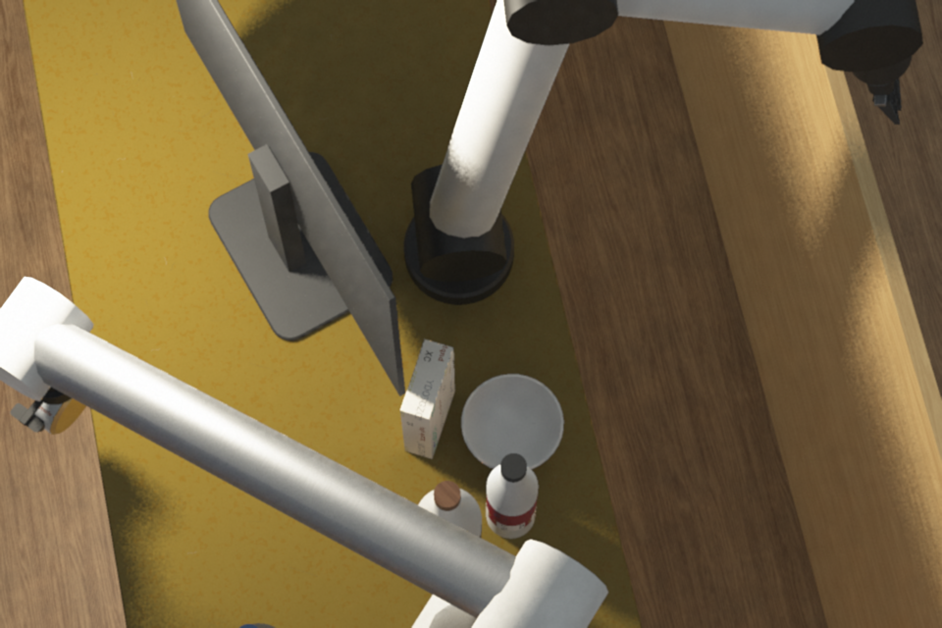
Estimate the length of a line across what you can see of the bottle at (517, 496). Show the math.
Physical size ≈ 5.8 cm
Edges: (487, 496), (537, 496)
Apparent size = 537 - 487 = 50 px
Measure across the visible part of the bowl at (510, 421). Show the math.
Physical size ≈ 12.3 cm
Edges: (462, 421), (562, 421)
Apparent size = 562 - 462 = 100 px
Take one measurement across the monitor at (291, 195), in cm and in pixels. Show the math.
Physical size ≈ 16.9 cm
Edges: (220, 238), (332, 171)
Apparent size = √((332 - 220)² + (238 - 171)²) = 131 px
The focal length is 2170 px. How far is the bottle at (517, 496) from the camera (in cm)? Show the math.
Distance from the camera = focal length · physical size / apparent size = 2170 · 5.8 / 50 = 251.7 cm
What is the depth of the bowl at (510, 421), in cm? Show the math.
Distance from the camera = focal length · physical size / apparent size = 2170 · 12.3 / 100 = 266.9 cm
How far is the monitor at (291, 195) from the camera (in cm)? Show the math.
Distance from the camera = focal length · physical size / apparent size = 2170 · 16.9 / 131 = 279.9 cm
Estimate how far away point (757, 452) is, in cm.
334.4
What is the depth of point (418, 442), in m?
2.638
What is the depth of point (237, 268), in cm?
276.8
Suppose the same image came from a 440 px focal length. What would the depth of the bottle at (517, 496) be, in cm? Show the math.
Distance from the camera = focal length · physical size / apparent size = 440 · 5.8 / 50 = 51.0 cm
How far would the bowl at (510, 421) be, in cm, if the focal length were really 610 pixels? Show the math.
Distance from the camera = focal length · physical size / apparent size = 610 · 12.3 / 100 = 75.0 cm
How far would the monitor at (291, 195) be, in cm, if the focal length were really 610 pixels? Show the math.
Distance from the camera = focal length · physical size / apparent size = 610 · 16.9 / 131 = 78.7 cm
